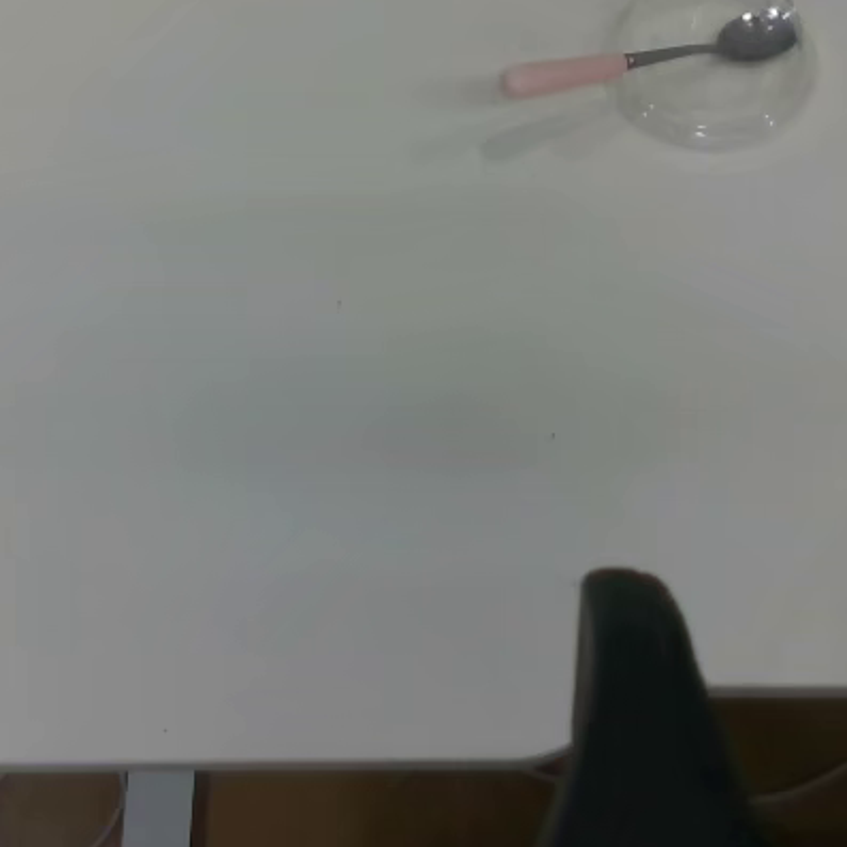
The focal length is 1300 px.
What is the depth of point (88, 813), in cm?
122.1
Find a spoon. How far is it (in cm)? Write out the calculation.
Position in the image: (568, 75)
Endpoints: (505, 94), (797, 28)
Apparent span = √((797 - 505)² + (94 - 28)²) = 299 px
Physical span ≈ 13.1 cm
Distance = focal length × physical span / apparent span = 1300 × 13.1 / 299 = 57.0 cm
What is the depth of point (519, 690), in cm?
46.0
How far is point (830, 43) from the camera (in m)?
0.571
